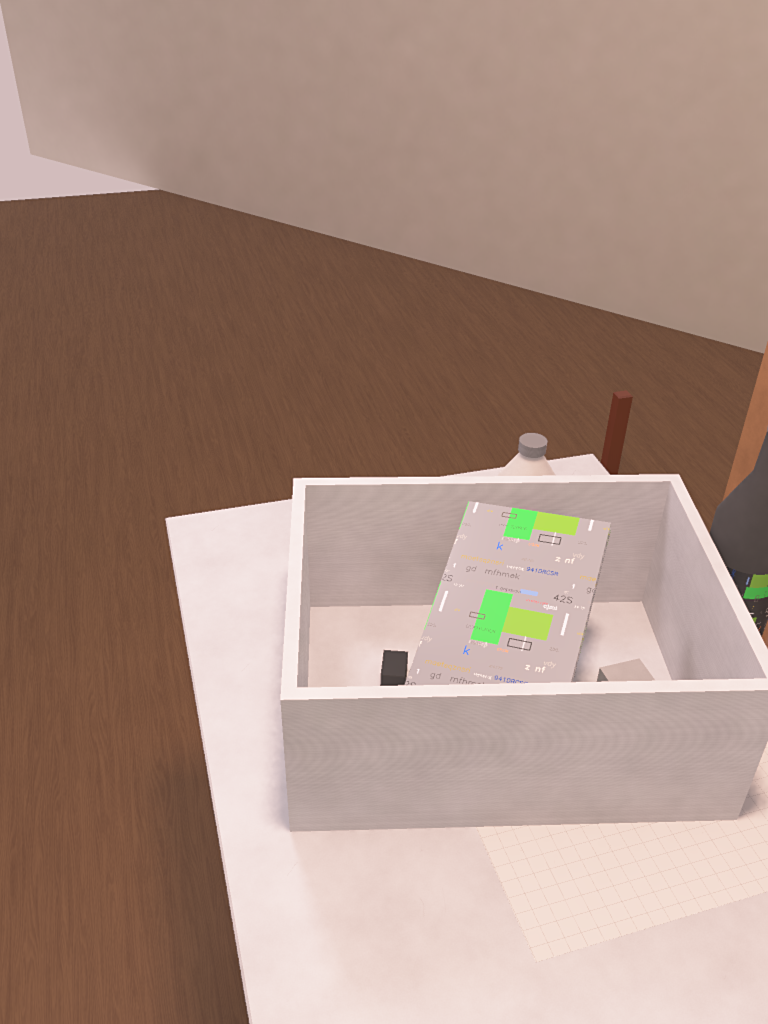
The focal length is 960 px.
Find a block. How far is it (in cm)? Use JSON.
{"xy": [394, 668], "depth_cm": 96.1}
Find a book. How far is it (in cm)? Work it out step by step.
Location: (512, 599)
Endpoints: (439, 587), (586, 623)
Apparent size = sqrt((586 - 439)^2 + (623 - 587)^2) = 151 px
Actual size ≈ 14.2 cm
Distance = focal length * actual size / apparent size = 960 * 14.2 / 151 = 90.3 cm
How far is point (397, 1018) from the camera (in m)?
0.714
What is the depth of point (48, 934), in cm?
173.1
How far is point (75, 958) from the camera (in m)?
1.696
